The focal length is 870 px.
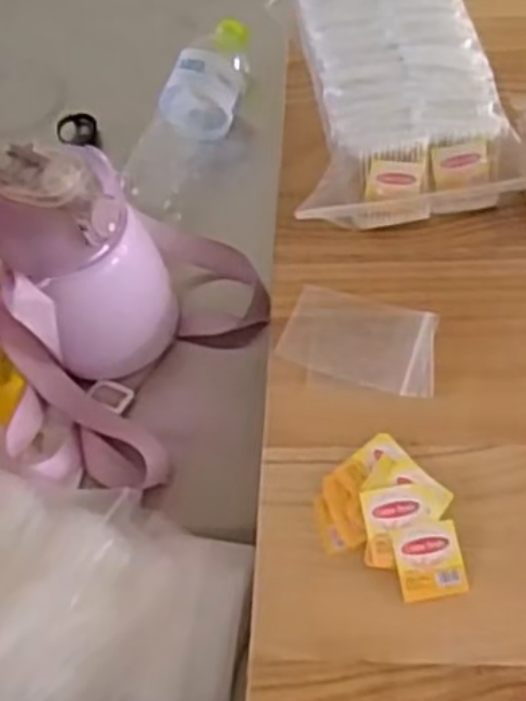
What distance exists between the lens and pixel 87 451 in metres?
0.628

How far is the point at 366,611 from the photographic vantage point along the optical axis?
0.505 metres

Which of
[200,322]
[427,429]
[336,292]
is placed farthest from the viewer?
[200,322]

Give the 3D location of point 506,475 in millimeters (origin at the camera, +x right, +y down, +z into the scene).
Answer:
(153, 78, 540)

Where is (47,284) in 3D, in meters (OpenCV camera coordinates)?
(-0.139, -0.042, 0.575)

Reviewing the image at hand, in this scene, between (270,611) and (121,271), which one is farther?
(121,271)

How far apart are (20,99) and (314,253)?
36.3cm

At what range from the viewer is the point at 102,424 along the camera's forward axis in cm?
63.7

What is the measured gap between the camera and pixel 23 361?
64.6 cm

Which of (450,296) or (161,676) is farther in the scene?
(450,296)

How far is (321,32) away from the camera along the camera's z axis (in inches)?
26.25

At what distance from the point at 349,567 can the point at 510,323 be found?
8.03 inches

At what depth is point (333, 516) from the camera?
535mm

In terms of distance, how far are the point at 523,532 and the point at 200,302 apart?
32.1 cm

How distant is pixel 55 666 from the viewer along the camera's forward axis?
0.526m

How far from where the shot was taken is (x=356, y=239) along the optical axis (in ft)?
2.151

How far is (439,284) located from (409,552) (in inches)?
7.87

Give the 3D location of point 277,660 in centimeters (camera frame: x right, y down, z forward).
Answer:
(0.8, 17.6, 49.7)

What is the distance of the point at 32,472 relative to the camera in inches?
23.66

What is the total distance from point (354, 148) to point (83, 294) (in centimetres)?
21.0

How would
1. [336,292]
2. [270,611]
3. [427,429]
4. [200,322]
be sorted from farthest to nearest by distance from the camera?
[200,322] → [336,292] → [427,429] → [270,611]

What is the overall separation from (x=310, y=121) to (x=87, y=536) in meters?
0.369
